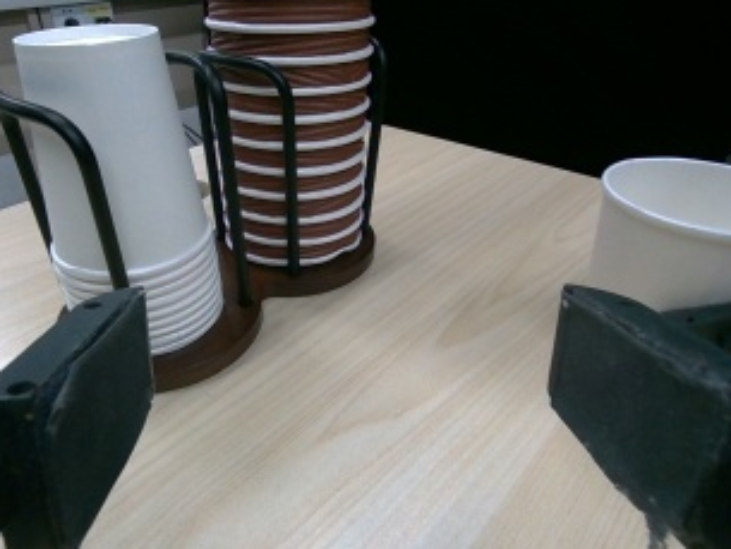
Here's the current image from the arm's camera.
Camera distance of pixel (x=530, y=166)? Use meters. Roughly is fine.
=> It's about 0.48m away.
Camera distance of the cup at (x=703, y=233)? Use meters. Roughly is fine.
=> It's about 0.19m away.
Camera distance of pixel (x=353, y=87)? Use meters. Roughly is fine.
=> It's about 0.26m away.
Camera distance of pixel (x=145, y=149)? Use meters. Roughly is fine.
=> It's about 0.19m away.
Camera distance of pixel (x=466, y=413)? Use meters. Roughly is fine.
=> It's about 0.23m away.
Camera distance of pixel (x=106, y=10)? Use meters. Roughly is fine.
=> It's about 1.39m away.
